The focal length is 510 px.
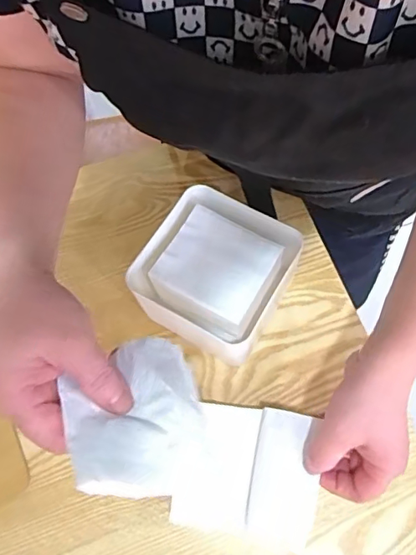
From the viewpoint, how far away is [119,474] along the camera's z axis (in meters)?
0.257

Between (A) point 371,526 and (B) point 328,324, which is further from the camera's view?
(B) point 328,324

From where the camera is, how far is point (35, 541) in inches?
18.22

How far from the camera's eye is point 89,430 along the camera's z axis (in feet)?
0.922

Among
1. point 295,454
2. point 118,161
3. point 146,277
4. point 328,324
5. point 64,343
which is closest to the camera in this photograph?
point 64,343

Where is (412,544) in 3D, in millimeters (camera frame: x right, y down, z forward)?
(175, 227, 441)

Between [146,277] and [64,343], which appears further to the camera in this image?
[146,277]

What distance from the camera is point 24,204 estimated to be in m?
0.339

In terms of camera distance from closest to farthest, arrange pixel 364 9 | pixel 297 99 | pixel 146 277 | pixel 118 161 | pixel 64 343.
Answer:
pixel 364 9
pixel 297 99
pixel 64 343
pixel 146 277
pixel 118 161

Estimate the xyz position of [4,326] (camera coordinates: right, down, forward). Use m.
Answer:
(-0.112, 0.026, 0.291)

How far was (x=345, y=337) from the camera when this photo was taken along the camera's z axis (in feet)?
1.686

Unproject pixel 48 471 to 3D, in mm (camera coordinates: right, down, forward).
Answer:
(-145, 176, 485)

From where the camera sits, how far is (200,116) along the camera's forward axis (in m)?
0.285

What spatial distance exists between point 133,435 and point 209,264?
22.2 centimetres

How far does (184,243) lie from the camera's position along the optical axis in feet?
1.601

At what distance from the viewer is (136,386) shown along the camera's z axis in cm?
31.3

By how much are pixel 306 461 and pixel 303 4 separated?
326 mm

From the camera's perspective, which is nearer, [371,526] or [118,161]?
[371,526]

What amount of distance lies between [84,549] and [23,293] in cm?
27.4

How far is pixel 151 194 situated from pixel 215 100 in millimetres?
342

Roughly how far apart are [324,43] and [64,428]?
0.757 ft

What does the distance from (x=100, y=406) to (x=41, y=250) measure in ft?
0.337

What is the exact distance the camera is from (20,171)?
13.89 inches
